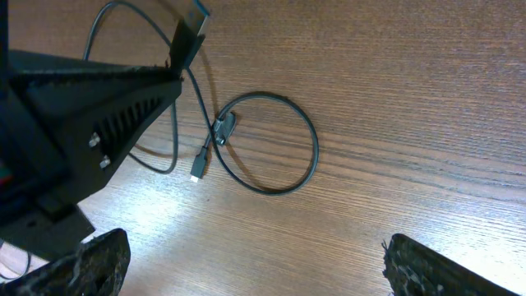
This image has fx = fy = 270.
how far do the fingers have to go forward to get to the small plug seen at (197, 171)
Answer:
Around 17.2 cm.
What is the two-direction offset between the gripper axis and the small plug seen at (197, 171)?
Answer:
Left 6.7 cm; down 6.8 cm.
